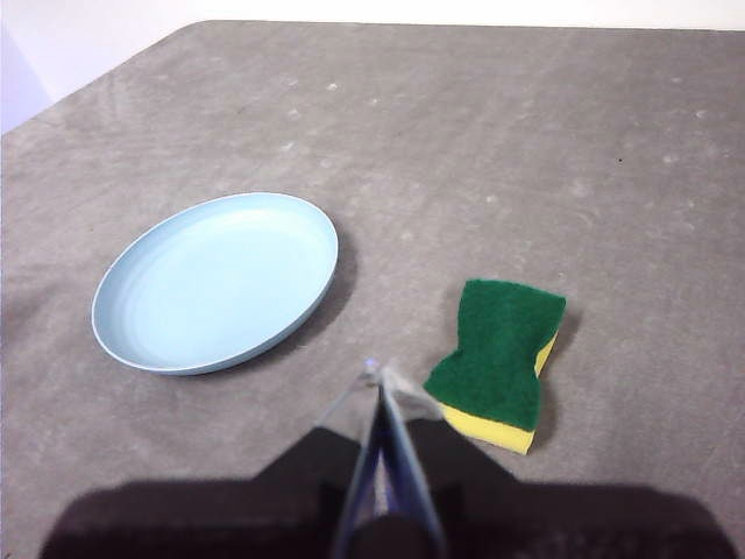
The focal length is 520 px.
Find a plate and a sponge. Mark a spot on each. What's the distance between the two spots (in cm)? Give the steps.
Plate: pixel (228, 274), depth ≈ 45.3 cm
Sponge: pixel (484, 384), depth ≈ 30.4 cm
Difference in the image plane ≈ 20.2 cm
Depth difference = 45.3 - 30.4 = 14.9 cm
Total distance = sqrt(difference in the image plane^2 + depth difference^2) = sqrt(20.2^2 + 14.9^2) = 25.1 cm
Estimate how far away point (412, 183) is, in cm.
51.2
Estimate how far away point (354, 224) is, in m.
0.48
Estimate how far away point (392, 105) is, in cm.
63.1
